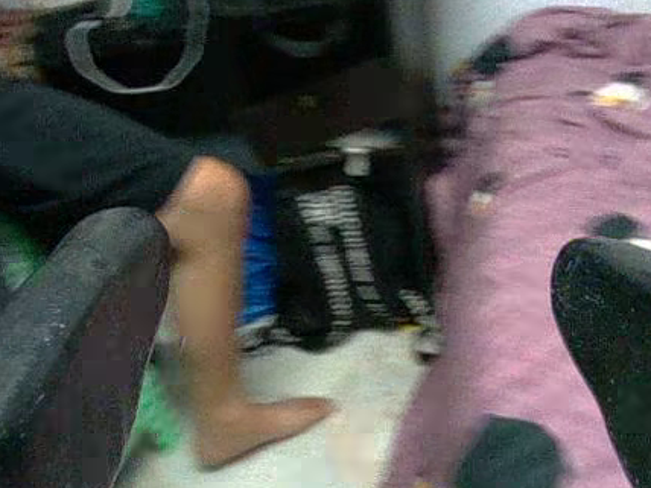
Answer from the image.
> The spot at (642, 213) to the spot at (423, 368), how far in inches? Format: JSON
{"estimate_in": 22.6}
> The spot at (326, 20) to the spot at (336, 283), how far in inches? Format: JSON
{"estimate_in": 19.1}
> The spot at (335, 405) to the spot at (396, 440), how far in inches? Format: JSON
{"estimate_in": 5.8}
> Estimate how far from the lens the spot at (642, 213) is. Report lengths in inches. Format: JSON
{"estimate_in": 26.5}
